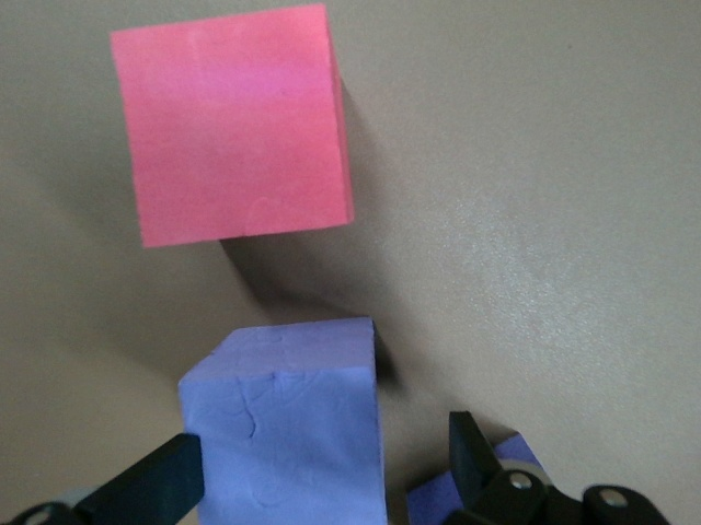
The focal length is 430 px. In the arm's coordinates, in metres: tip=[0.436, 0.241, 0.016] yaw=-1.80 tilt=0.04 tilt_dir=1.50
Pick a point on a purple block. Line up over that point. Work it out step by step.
Purple block: pixel (285, 427)
Where the gripper would land: (325, 418)
Error right in the picture ≈ -0.009 m
Error up in the picture ≈ 0.015 m (measured parallel to the ground, though from here the point appears below the landing spot)
Picture right, in the arm's axes = (cos(yaw), sin(yaw)) = (cos(-1.80), sin(-1.80)) = (-0.227, -0.974)
Picture up, in the arm's axes = (-sin(yaw), cos(yaw)) = (0.974, -0.227)
Move = error right * picture right + error up * picture up = -0.009 * (-0.227, -0.974) + 0.015 * (0.974, -0.227) = (0.017, 0.005) m
Target = tip + move = (0.436, 0.241) + (0.017, 0.005) = (0.453, 0.246) m
Length of the move = sqrt(0.017^2 + 0.005^2) = 0.018 m
Lined up to begin with (within 0.02 m)? 0.018 < 0.02, so yes
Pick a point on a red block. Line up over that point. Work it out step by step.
Red block: pixel (230, 120)
Where the gripper would land: (325, 418)
Error right in the picture ≈ -0.020 m
Error up in the picture ≈ 0.104 m
Picture right, in the arm's axes = (cos(yaw), sin(yaw)) = (cos(-1.80), sin(-1.80)) = (-0.227, -0.974)
Picture up, in the arm's axes = (-sin(yaw), cos(yaw)) = (0.974, -0.227)
Move = error right * picture right + error up * picture up = -0.020 * (-0.227, -0.974) + 0.104 * (0.974, -0.227) = (0.106, -0.004) m
Target = tip + move = (0.436, 0.241) + (0.106, -0.004) = (0.542, 0.237) m
Length of the move = sqrt(0.106^2 + (-0.004)^2) = 0.106 m
Lined up to begin with (within 0.02 m)? 0.106 >= 0.02, so no
